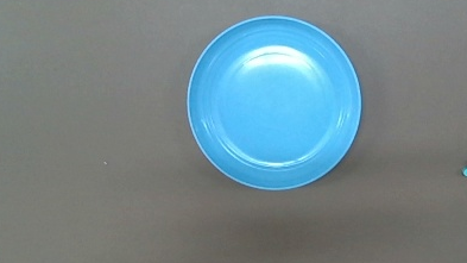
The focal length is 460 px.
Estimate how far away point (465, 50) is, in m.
0.53
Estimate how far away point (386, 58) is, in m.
0.53
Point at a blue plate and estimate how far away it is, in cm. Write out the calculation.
Location: (272, 93)
Endpoints: (212, 41), (336, 165)
Size in the image = √((336 - 212)² + (165 - 41)²) = 175 px
True size ≈ 19.8 cm
Depth = focal length · true size / size in the image = 460 · 19.8 / 175 = 52.0 cm
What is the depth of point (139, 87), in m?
0.55
